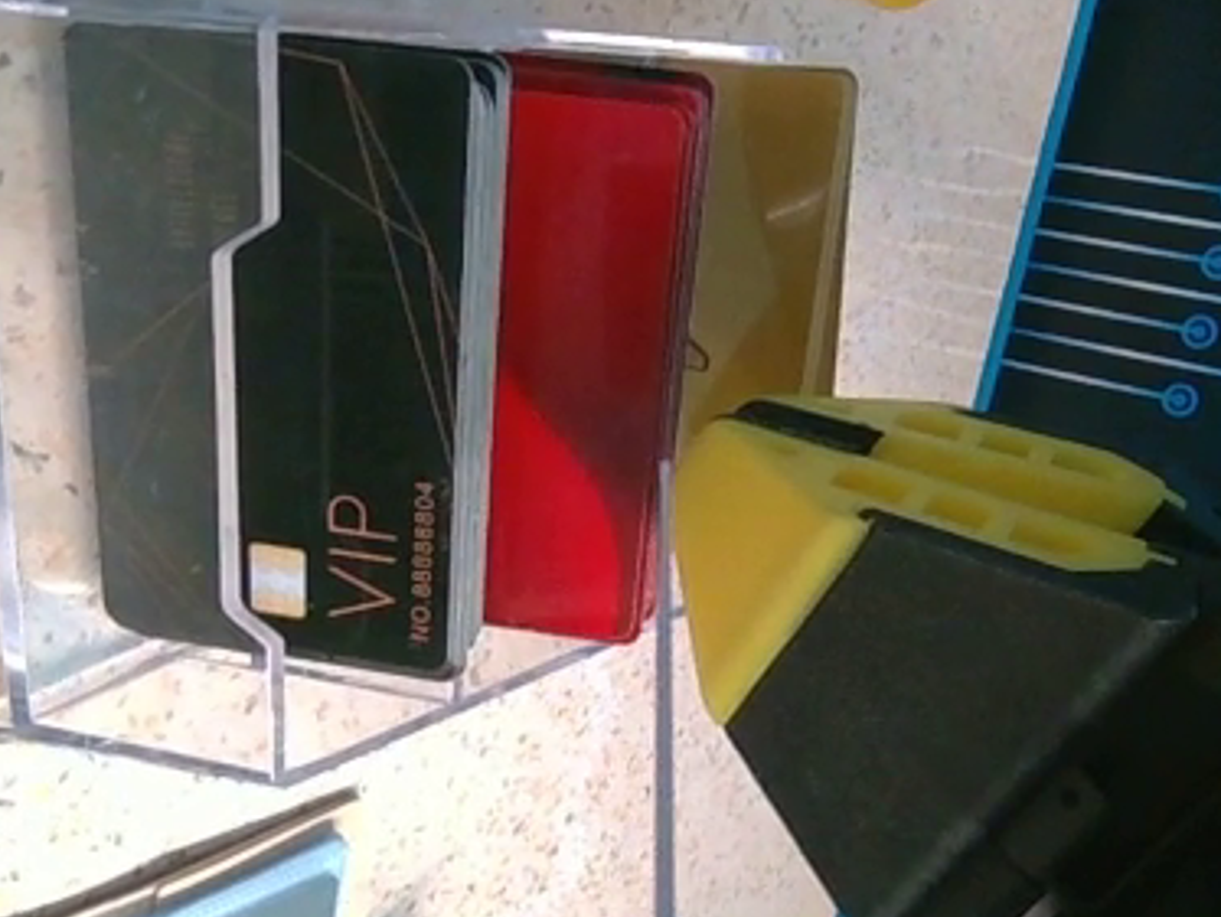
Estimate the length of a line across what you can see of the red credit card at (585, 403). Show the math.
True size ~ 9.0 cm
Opposite edges: (566, 635), (614, 66)
Size in the image = sqrt((614 - 566)**2 + (635 - 66)**2) = 571 px
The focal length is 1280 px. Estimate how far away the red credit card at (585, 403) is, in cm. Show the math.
Depth = focal length * true size / size in the image = 1280 * 9.0 / 571 = 20.2 cm
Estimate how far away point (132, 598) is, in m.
0.194
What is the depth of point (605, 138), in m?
0.183
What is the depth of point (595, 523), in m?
0.206
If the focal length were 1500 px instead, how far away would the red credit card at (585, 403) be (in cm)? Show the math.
Depth = focal length * true size / size in the image = 1500 * 9.0 / 571 = 23.6 cm
